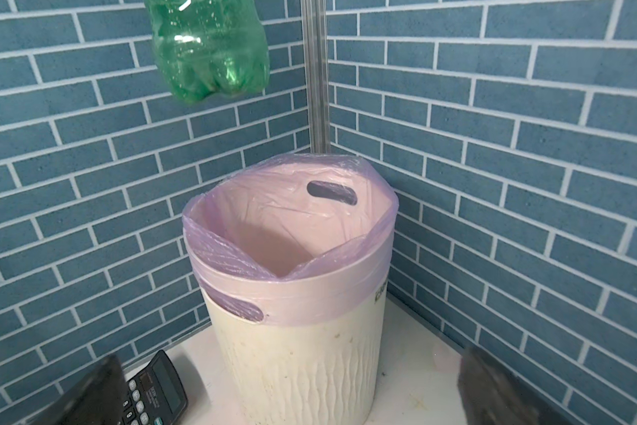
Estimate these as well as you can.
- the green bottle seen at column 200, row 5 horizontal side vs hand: Left.
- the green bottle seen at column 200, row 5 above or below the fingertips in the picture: Above.
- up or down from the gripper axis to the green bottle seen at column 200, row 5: Up.
